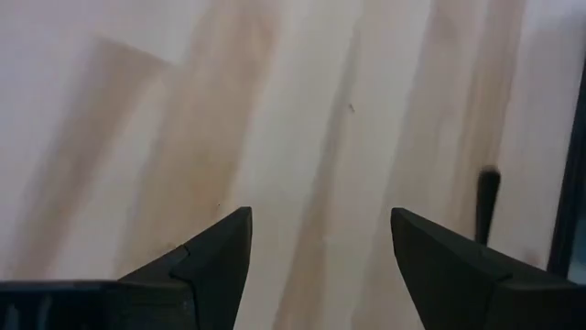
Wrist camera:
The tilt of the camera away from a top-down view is 15 deg.
